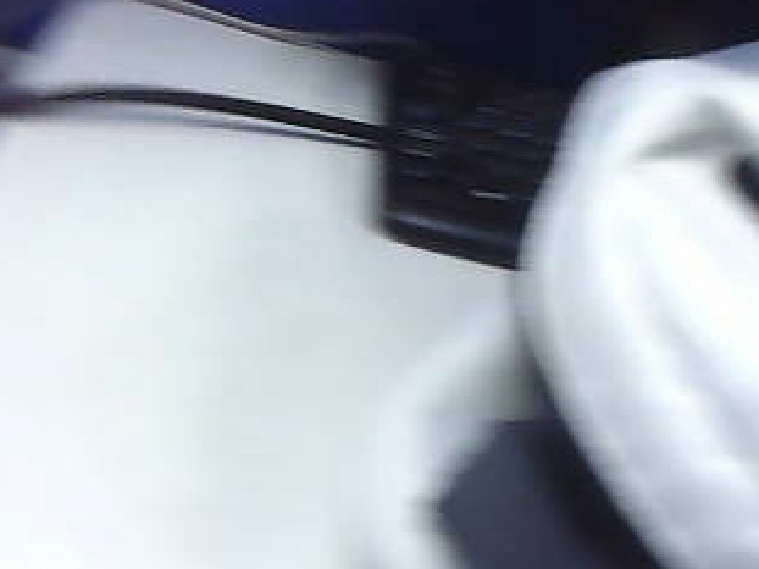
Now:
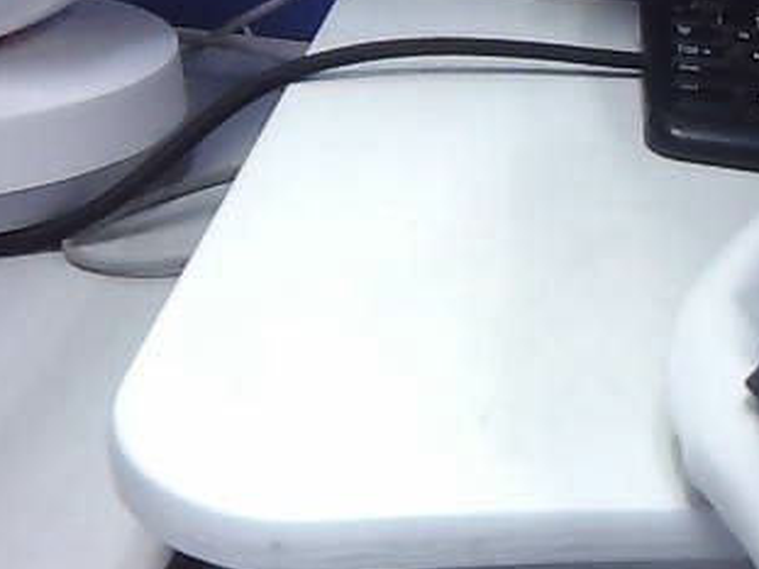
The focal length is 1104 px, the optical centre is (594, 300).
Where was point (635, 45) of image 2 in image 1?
[369, 113]
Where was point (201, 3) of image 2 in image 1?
out of view
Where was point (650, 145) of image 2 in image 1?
[375, 225]
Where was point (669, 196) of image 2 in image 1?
[389, 283]
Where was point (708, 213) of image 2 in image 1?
[421, 301]
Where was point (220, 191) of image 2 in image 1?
out of view
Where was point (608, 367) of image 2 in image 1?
[306, 463]
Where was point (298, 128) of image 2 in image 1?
[6, 182]
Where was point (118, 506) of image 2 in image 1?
out of view
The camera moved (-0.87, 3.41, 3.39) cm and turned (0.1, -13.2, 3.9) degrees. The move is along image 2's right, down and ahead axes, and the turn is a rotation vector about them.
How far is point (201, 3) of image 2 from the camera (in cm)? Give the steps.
Match in image 1: out of view, so can't triangulate
Depth ≈ 65.7 cm
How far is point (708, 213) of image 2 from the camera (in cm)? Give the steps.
Match in image 1: (421, 301)
Lens distortion: small
With the camera's turn undone = (421, 301) rotated by (-0.1, 13.2, -3.9) degrees = (677, 306)
Shift in y = 306 − 213 = 93 px
Pixels from centre = 306 − 300 = 6 px
Depth = (focal length × move down − pixels from centre × move ahead) ÷ shift = (1104 × 3.41 − 6 × 3.39) ÷ 93 = (3764.64 − 20.34) ÷ 93 = 3744.3 ÷ 93 = 40.3 cm
